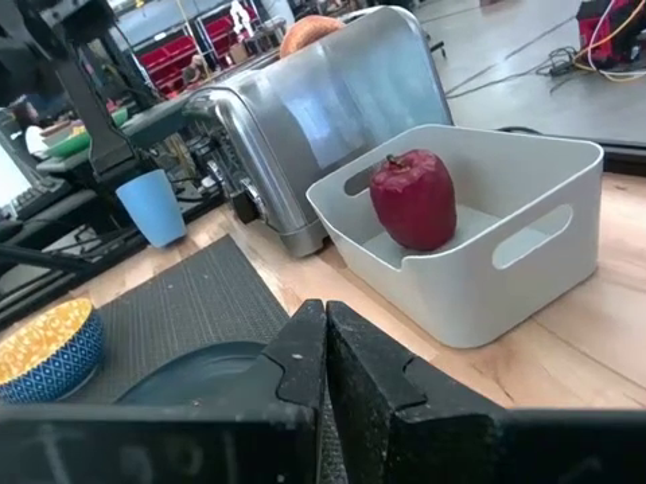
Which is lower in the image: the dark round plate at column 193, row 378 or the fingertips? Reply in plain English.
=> In the image, the dark round plate at column 193, row 378 appears lower than the fingertips.
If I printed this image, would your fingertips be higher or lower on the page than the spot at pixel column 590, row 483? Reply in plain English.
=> The fingertips are higher in the image.
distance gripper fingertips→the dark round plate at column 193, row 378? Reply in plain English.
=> The distance separating the dark round plate at column 193, row 378 from the fingertips is 10.3 inches.
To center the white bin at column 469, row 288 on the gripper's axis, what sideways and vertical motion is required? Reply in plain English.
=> To center the white bin at column 469, row 288 on the tool axis, the gripper moves 3.6 inches right and 2.1 inches down.
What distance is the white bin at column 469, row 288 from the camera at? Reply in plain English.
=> The distance between the lens and the white bin at column 469, row 288 is 9.6 inches.
